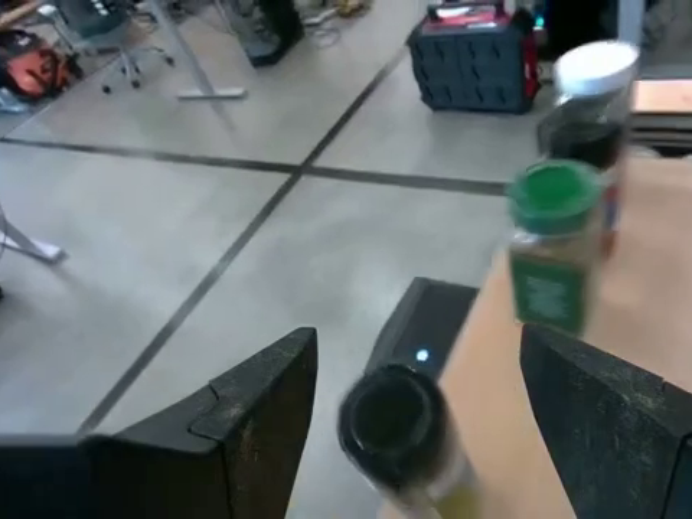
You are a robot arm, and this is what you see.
<question>Going by the photo, to move the black lid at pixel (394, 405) to where the green-lidded jar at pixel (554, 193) is, would you go right or left?</question>
<answer>right</answer>
<question>vertically in the picture, does the green-lidded jar go down or up to reach the black lid?</question>
<answer>down</answer>
<question>Would a 3 cm forward shift leave the gripper's fingertips beyond the black lid?</question>
<answer>no</answer>
